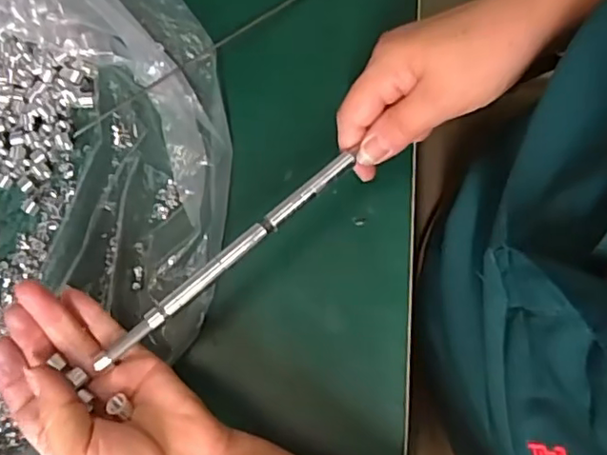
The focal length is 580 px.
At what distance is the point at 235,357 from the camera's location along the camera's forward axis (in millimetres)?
373

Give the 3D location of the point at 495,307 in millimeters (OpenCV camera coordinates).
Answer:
(86, 37, 281)

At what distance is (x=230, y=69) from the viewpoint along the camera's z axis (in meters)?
0.420

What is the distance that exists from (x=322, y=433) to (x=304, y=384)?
3.1cm

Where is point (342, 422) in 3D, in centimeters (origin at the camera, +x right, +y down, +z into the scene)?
(2.2, 11.9, 36.1)

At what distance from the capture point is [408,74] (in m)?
0.336

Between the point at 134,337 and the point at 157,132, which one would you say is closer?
the point at 134,337

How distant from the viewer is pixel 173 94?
0.403 metres

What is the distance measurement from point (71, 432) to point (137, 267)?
12.9cm

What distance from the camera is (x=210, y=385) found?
0.371 meters

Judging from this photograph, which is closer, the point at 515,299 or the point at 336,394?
the point at 515,299

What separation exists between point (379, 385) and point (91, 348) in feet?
0.578

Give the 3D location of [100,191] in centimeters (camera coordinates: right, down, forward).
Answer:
(-14.7, -2.6, 39.9)

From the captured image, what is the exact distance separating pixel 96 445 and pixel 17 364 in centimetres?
7.1

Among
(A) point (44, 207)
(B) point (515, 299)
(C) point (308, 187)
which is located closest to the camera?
(B) point (515, 299)

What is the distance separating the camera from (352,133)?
14.18 inches

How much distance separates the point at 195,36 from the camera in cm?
41.7

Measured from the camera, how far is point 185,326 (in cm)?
36.4

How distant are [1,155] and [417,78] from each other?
29.1 centimetres

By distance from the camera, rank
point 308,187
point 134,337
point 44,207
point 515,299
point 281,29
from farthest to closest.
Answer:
point 281,29 → point 44,207 → point 308,187 → point 134,337 → point 515,299

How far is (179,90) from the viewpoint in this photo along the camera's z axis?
0.406m

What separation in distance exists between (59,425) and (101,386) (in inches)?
1.51

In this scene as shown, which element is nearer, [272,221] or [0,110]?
[272,221]
